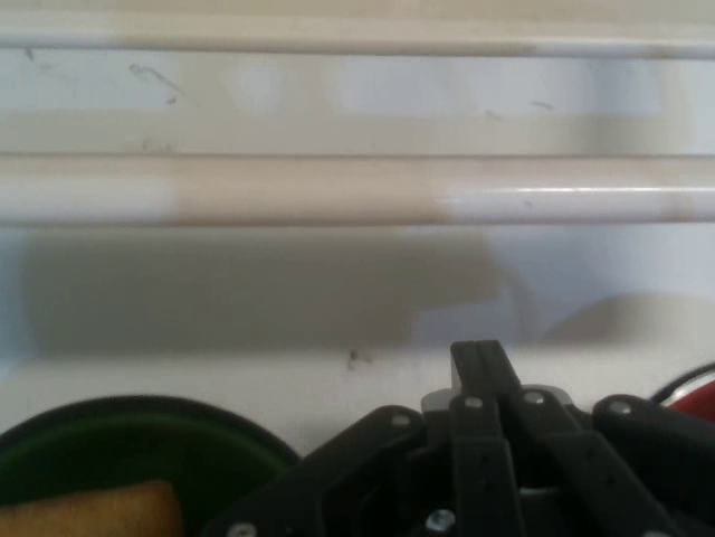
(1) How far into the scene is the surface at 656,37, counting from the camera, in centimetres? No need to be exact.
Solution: approximately 16 centimetres
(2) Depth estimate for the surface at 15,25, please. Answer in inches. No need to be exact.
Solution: approximately 6 inches
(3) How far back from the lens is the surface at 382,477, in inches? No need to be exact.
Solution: approximately 5 inches
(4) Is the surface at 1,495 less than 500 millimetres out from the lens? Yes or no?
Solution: yes
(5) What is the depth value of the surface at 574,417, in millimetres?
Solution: approximately 131 millimetres
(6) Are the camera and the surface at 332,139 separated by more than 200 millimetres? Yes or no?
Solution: yes
